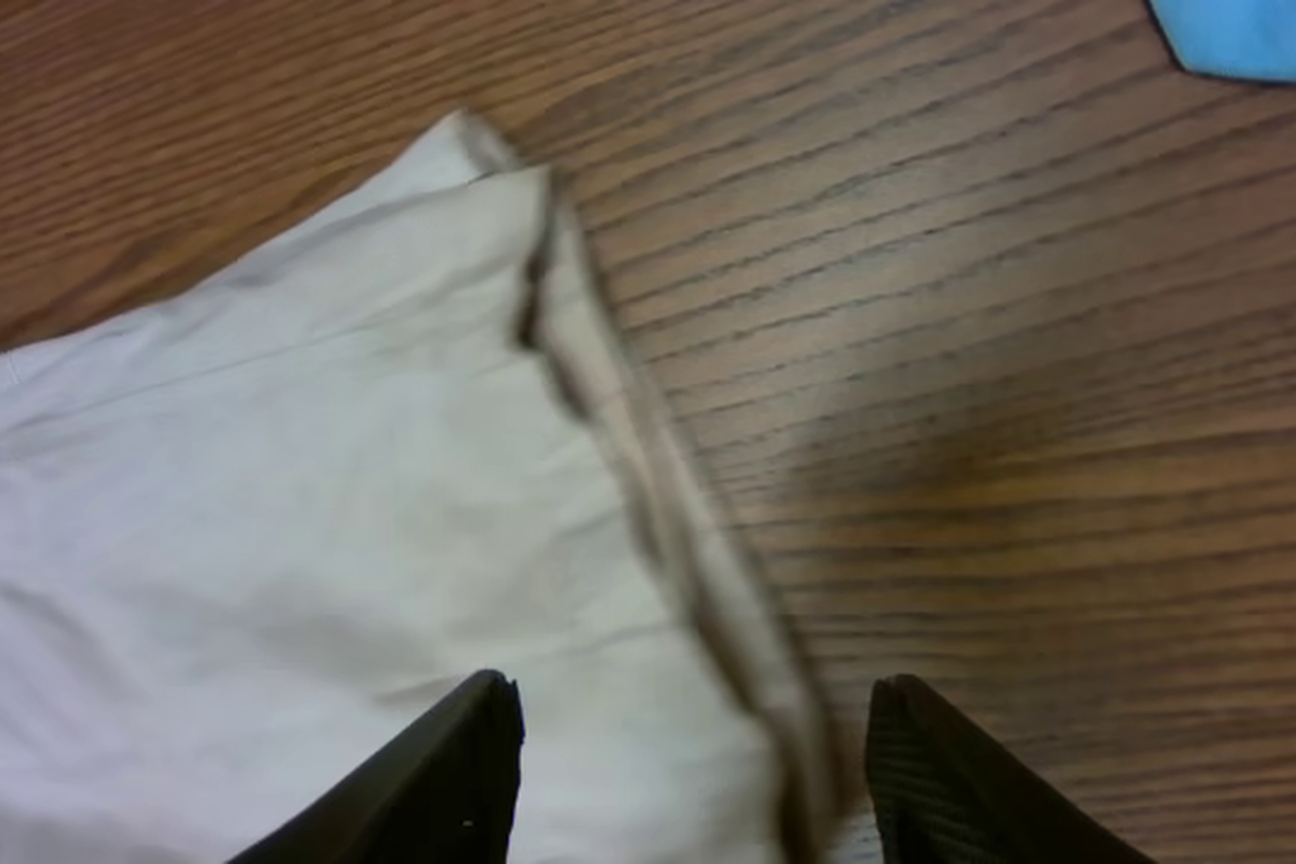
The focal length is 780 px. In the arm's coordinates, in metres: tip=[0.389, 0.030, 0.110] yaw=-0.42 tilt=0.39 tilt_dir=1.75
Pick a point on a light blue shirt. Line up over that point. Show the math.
Light blue shirt: pixel (1266, 39)
Where the gripper would land: (791, 512)
Error right in the picture ≈ 0.102 m
Error up in the picture ≈ 0.111 m
Picture right, in the arm's axes = (cos(yaw), sin(yaw)) = (cos(-0.42), sin(-0.42)) = (0.913, -0.408)
Picture up, in the arm's axes = (-sin(yaw), cos(yaw)) = (0.408, 0.913)
Move = error right * picture right + error up * picture up = 0.102 * (0.913, -0.408) + 0.111 * (0.408, 0.913) = (0.138, 0.060) m
Goal = tip + move = (0.389, 0.030) + (0.138, 0.060) = (0.527, 0.090) m
Distance to move = sqrt(0.138^2 + 0.060^2) = 0.150 m
Lined up before moving (within 0.02 m)? 0.150 >= 0.02, so no
